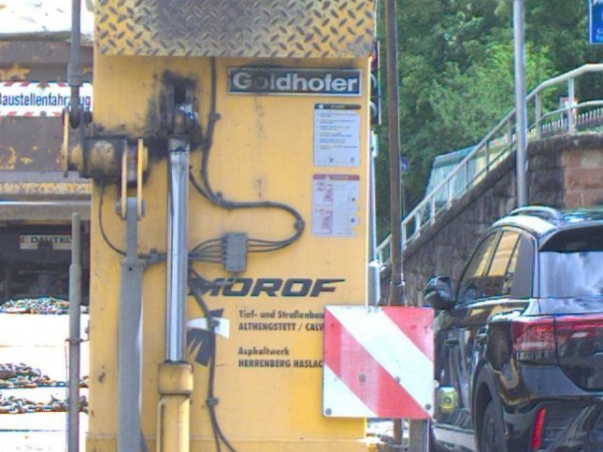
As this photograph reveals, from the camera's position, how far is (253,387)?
8257 millimetres

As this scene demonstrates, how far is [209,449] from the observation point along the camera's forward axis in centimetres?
814

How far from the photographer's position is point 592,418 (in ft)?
47.5

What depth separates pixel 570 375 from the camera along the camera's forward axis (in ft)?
47.6

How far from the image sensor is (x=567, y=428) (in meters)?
14.6
